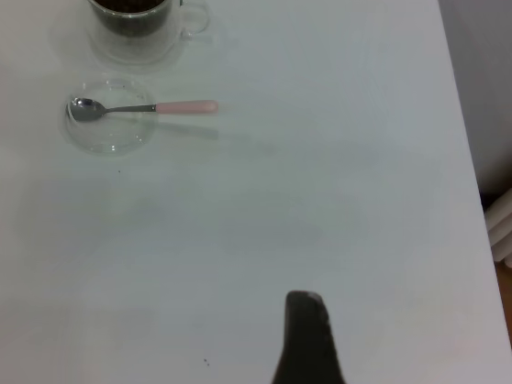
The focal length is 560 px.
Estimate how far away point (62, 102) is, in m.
0.544
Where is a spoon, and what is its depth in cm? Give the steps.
Position in the image: (84, 109)
Edge pixels: (69, 109), (217, 109)
Apparent span = 217 - 69 = 148 px
Physical span: about 14.2 cm
Distance = focal length * physical span / apparent span = 560 * 14.2 / 148 = 53.7 cm
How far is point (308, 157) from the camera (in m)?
0.535
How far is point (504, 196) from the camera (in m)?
1.277
